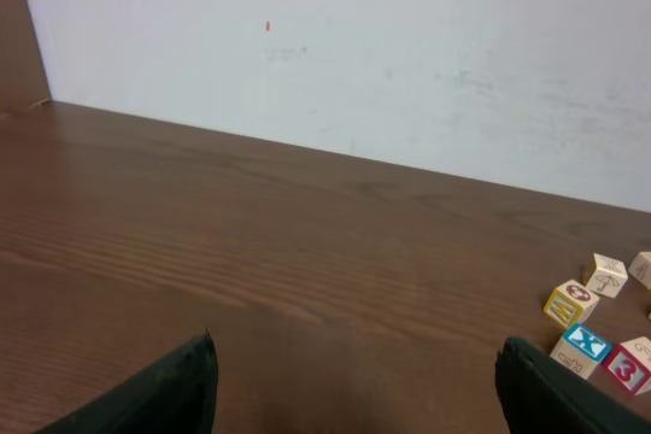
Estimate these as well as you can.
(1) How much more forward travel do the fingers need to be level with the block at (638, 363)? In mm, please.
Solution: The block at (638, 363) is 146 millimetres ahead.
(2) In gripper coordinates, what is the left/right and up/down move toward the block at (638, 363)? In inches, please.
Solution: The in-plane displacement from the gripper axis to the block at (638, 363) amounts to 8.4 inches to the right and 6.2 inches down.
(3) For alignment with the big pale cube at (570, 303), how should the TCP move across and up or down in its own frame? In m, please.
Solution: Move the gripper 0.189 metres to the right and 0.149 metres down.
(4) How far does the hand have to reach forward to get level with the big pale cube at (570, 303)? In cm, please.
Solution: Approx. 20.8 centimetres.
